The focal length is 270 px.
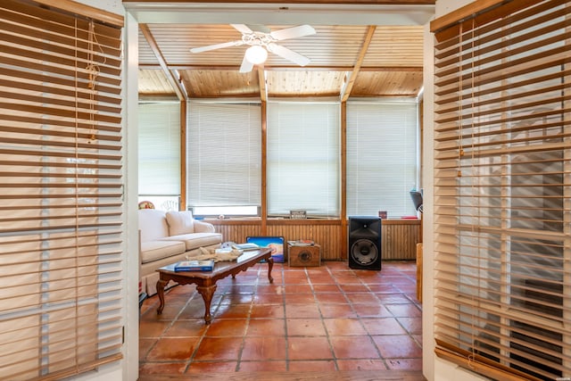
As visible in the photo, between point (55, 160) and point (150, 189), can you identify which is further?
point (150, 189)

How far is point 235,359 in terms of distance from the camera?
6.18ft

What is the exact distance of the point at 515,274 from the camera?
1206 millimetres

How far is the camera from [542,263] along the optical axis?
1.25 metres

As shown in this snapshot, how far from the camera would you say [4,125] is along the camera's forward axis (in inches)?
47.3

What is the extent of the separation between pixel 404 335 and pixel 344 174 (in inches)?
124

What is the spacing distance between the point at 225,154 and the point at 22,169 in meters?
3.87

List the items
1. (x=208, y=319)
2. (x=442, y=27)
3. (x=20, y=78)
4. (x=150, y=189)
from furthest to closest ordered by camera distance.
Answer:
(x=150, y=189) → (x=208, y=319) → (x=442, y=27) → (x=20, y=78)

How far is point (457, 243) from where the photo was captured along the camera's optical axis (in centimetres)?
143

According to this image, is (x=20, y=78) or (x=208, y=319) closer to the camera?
(x=20, y=78)

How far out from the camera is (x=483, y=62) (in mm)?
1283

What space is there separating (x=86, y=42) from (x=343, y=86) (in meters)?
4.19

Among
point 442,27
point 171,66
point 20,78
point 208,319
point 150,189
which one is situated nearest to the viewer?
point 20,78

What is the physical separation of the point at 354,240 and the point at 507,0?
3.42 m

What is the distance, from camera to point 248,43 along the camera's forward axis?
293 centimetres

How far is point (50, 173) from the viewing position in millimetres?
1247

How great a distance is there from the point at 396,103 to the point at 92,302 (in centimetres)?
540

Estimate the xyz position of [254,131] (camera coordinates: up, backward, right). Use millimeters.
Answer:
(1123, -5113, -587)

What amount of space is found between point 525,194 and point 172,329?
2651 mm

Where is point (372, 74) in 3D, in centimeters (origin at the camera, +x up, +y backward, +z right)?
(200, -461, 150)

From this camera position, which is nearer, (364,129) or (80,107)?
(80,107)

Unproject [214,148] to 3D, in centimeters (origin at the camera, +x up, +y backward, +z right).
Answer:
(80, -512, -135)

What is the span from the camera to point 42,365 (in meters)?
1.29
